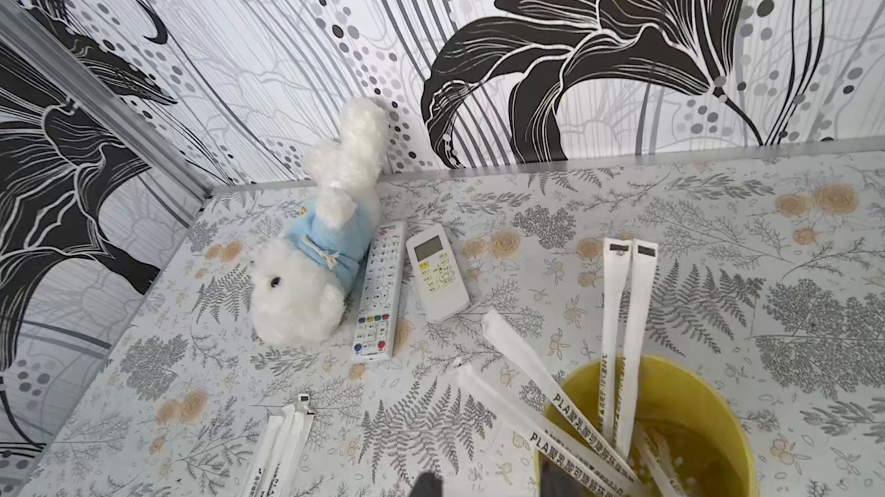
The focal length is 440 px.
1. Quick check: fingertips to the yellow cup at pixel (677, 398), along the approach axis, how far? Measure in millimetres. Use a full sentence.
The fingertips would draw level with the yellow cup at pixel (677, 398) after a forward move of 151 mm.
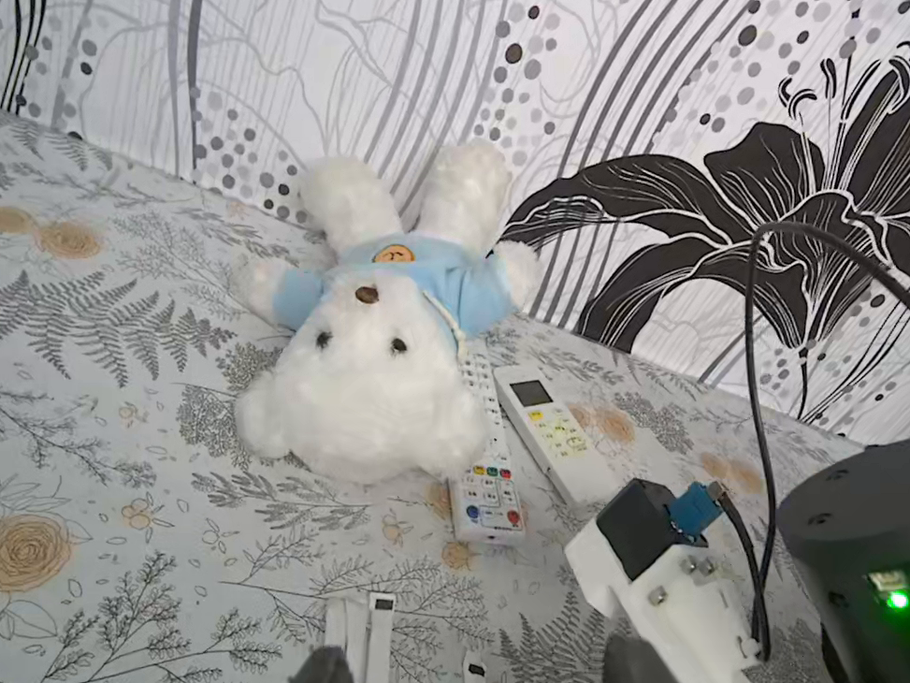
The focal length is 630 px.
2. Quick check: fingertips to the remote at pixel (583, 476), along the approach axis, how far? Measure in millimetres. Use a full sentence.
The fingertips would draw level with the remote at pixel (583, 476) after a forward move of 316 mm.
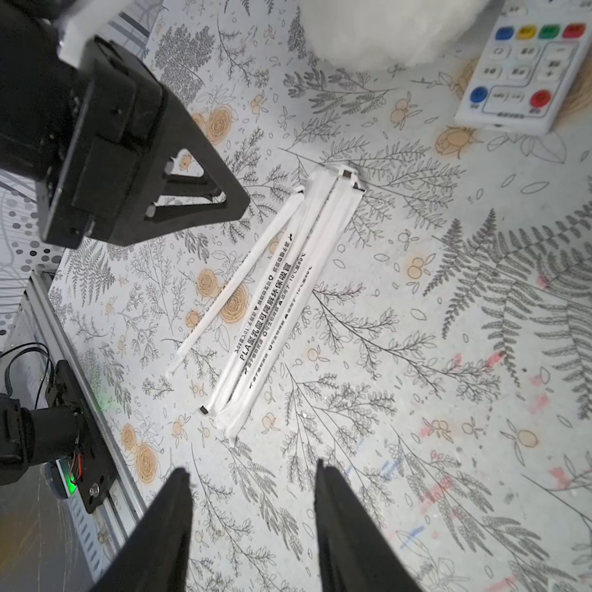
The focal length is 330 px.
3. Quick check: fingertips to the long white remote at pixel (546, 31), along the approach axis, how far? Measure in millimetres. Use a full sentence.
The fingertips would draw level with the long white remote at pixel (546, 31) after a forward move of 159 mm.
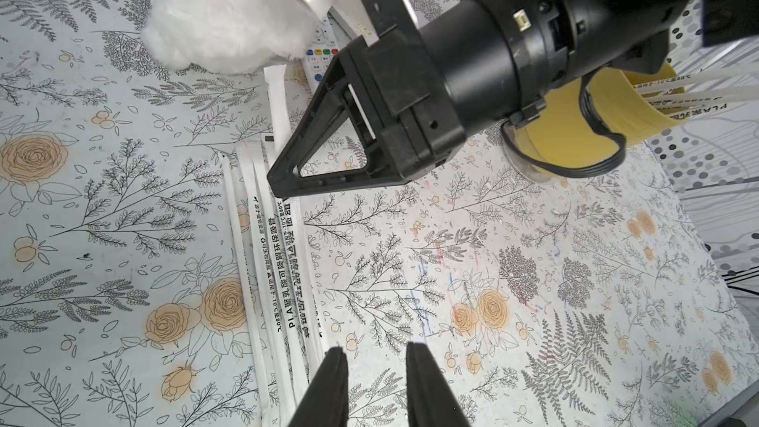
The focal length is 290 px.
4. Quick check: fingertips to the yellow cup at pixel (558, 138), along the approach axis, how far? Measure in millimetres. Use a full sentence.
The fingertips would draw level with the yellow cup at pixel (558, 138) after a forward move of 267 mm.
